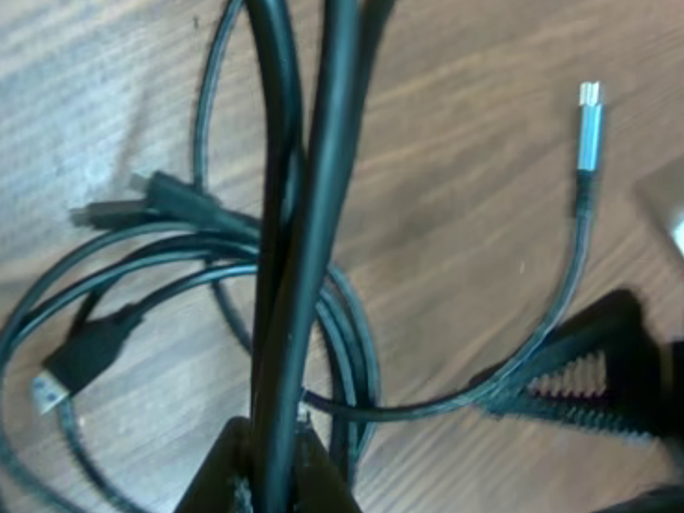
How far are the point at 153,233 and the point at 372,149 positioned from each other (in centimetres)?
14.0

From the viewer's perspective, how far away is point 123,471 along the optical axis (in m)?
0.292

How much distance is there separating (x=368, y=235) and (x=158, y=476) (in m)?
0.175

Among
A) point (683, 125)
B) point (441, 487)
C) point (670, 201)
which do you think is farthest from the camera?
point (683, 125)

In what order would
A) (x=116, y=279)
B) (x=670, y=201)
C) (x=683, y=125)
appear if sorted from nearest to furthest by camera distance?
(x=670, y=201), (x=116, y=279), (x=683, y=125)

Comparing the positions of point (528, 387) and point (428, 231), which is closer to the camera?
point (528, 387)

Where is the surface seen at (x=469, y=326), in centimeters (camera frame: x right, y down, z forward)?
(7.9, 4.4, 39.4)

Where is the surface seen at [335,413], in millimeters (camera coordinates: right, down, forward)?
(-5, 86, 337)

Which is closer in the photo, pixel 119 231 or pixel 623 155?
pixel 119 231

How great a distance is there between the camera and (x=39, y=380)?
27.3 centimetres

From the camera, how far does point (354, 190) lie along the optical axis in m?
0.357

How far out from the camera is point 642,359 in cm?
26.2

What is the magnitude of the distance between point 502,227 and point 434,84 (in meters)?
0.104

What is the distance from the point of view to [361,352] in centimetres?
34.9

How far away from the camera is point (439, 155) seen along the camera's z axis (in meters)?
0.386

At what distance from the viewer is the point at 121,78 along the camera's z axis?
29.4cm

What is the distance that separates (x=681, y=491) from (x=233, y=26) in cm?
28.5

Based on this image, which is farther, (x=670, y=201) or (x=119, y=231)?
(x=119, y=231)

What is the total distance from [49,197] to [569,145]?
344 mm

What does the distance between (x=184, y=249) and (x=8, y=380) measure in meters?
0.103

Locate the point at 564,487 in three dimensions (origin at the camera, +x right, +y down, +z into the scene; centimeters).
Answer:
(14.8, 15.6, 42.7)

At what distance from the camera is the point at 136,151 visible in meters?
0.297

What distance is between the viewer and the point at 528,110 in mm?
423
